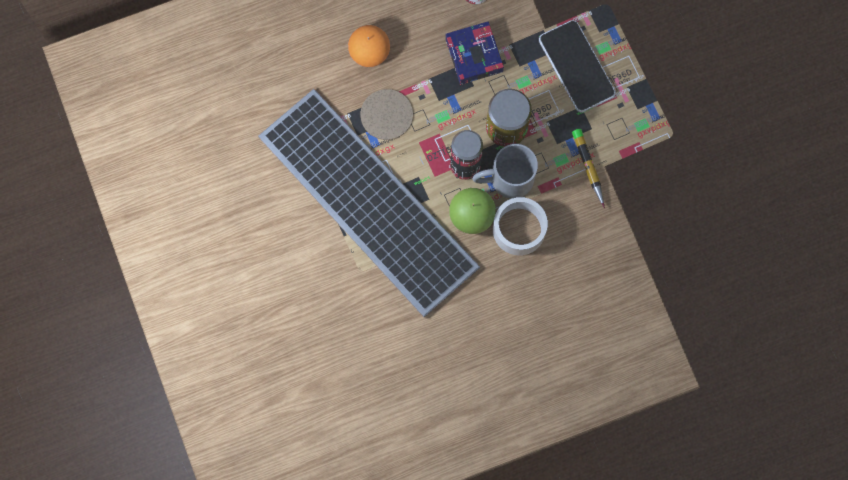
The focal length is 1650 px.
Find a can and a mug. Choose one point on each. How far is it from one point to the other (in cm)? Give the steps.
Can: at (508, 117), depth ≈ 279.5 cm
Mug: at (511, 171), depth ≈ 288.3 cm
Difference across the image ≈ 8.8 cm
Depth difference = 288.3 - 279.5 = 8.8 cm
Total distance = sqrt(difference across the image^2 + depth difference^2) = sqrt(8.8^2 + 8.8^2) = 12.4 cm
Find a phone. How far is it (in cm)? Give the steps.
Location: (577, 66)
Opposite edges: (556, 27), (598, 104)
Size in the image = sqrt((598 - 556)^2 + (104 - 27)^2) = 88 px
Real size ≈ 16.0 cm
Depth = focal length * real size / size in the image = 1650 * 16.0 / 88 = 300.0 cm
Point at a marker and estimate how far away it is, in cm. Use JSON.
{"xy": [588, 164], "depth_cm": 287.4}
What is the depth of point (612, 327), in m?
2.826
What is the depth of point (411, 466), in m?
2.772
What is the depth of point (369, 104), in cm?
291.0
